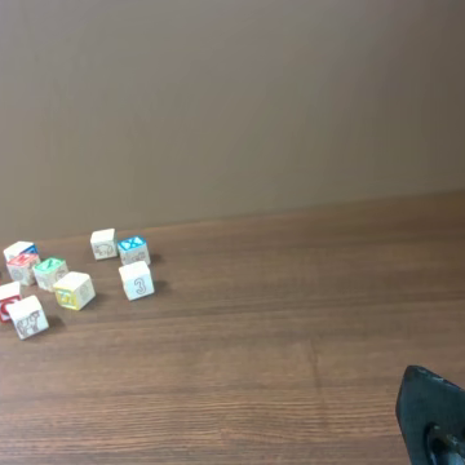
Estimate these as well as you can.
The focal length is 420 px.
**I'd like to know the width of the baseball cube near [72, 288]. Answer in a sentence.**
I'd put it at 4.5 cm.

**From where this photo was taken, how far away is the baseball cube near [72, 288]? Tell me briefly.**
About 45.9 cm.

